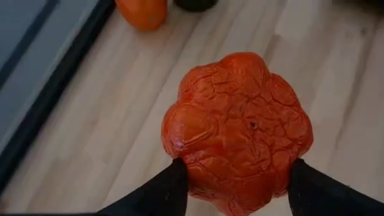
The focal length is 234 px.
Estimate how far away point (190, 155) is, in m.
0.104
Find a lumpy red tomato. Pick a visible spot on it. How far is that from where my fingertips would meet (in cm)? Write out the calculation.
Where the fingertips would meet: pixel (240, 172), depth ~ 11.0 cm
Lumpy red tomato: pixel (238, 131), depth ~ 10.3 cm
Forward = object depth - fingertip depth = 10.3 - 11.0 = -0.7 cm
Right of the fingertips ~ -0.1 cm
Down from the fingertips ~ -1.9 cm
Distance = sqrt(forward**2 + right**2 + down**2) = sqrt((-0.7)**2 + (-0.1)**2 + (-1.9)**2) = 2.0 cm
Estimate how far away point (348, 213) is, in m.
0.062
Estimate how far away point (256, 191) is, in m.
0.102
